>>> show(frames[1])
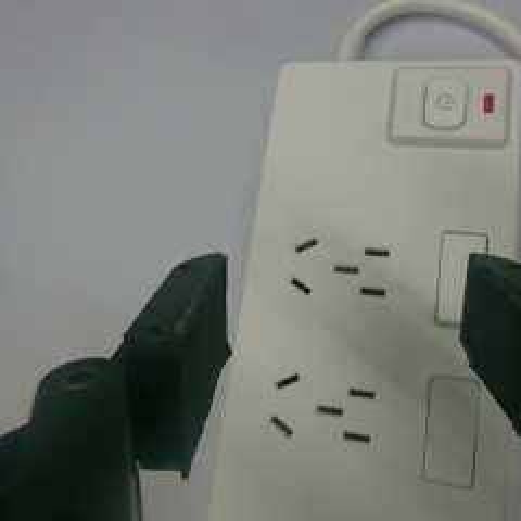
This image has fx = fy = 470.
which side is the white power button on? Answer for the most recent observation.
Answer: right
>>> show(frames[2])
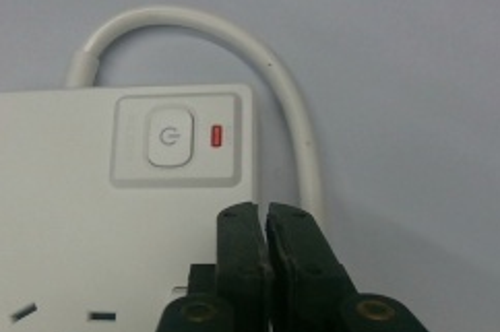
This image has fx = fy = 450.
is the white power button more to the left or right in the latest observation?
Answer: left
